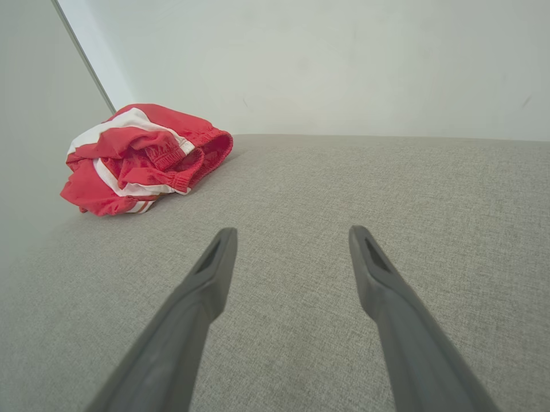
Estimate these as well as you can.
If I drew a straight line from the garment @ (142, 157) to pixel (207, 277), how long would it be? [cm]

34.2cm

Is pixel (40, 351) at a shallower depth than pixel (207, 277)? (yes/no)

no

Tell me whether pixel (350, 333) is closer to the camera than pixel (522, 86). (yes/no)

yes

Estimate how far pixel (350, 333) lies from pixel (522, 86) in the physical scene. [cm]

45.6cm

